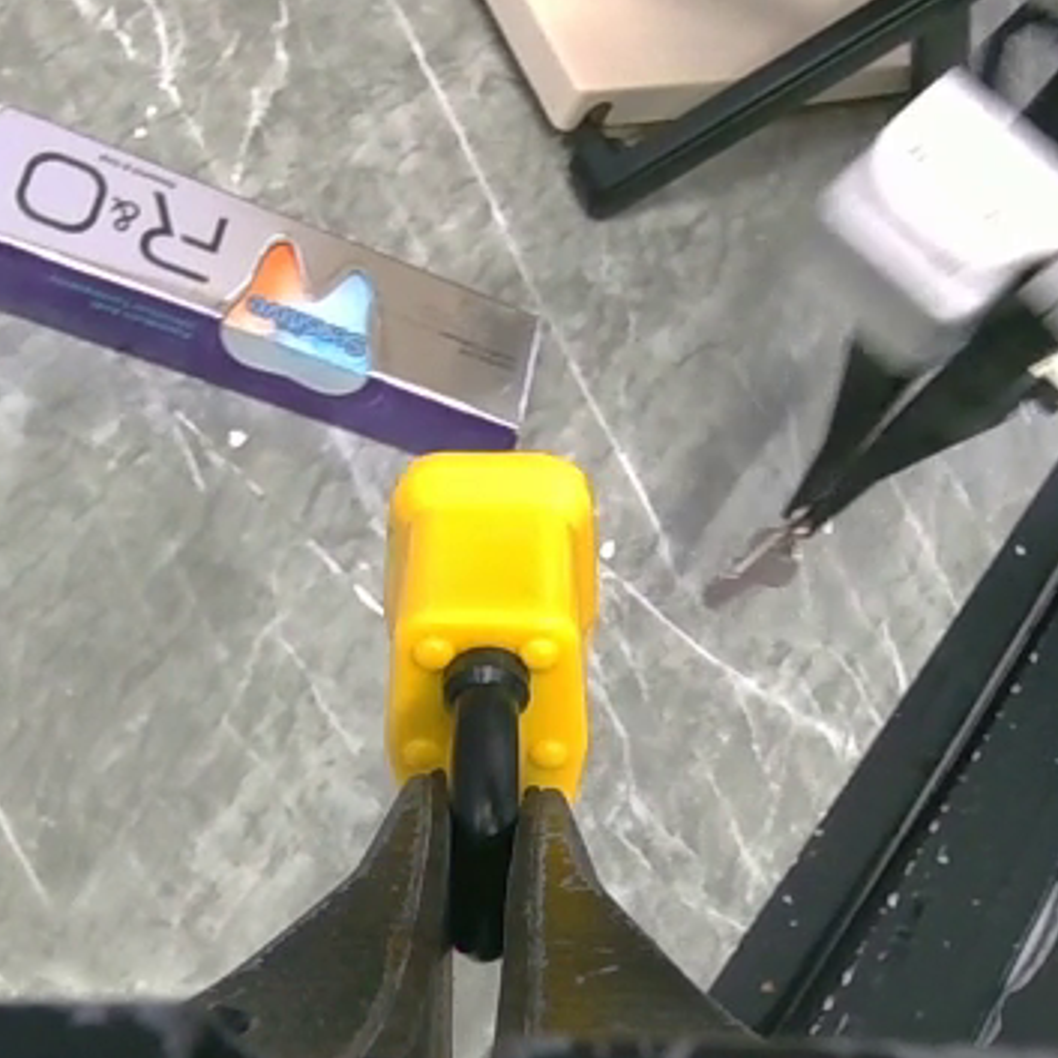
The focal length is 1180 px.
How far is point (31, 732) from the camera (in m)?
0.355
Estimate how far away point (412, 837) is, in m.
0.121
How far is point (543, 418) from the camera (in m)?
0.457
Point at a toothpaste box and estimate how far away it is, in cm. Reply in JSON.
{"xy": [82, 238], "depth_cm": 36.0}
